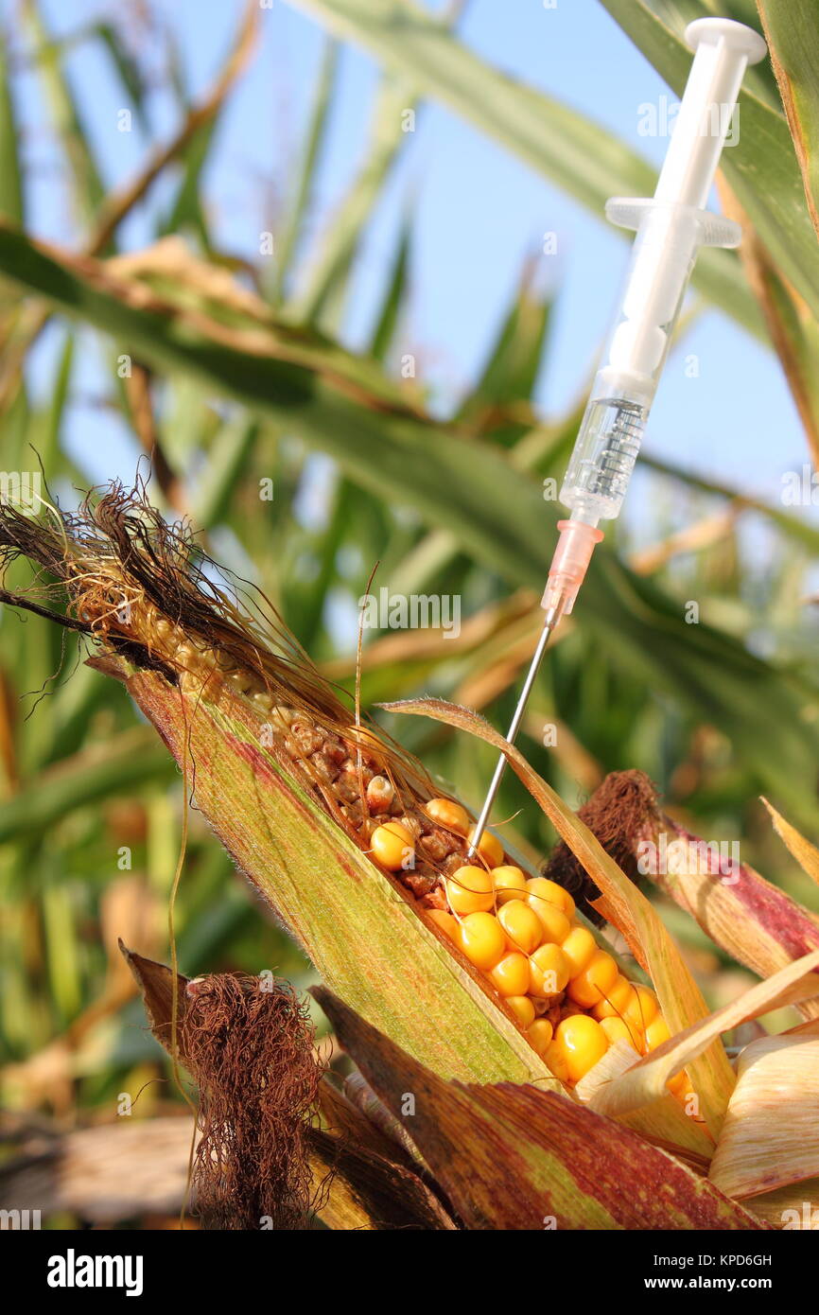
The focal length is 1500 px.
> Q: distance between the syringe seen at [640, 321] and the point at [393, 944]? (in cm)
Approx. 11.1 cm.
> Q: distance between the metal needle seen at [514, 726] and the point at [338, 1119]? (in cm)
Approx. 6.3 cm.
> Q: distance between the point at [269, 862] and the point at [275, 684]? (in cm)
Approx. 2.7 cm.
> What distance is the metal needle seen at [514, 726] from the camera at? (in cm)
Approx. 22.5 cm.
> Range to the syringe seen at [640, 321]? (in cm)
Approx. 24.7 cm.
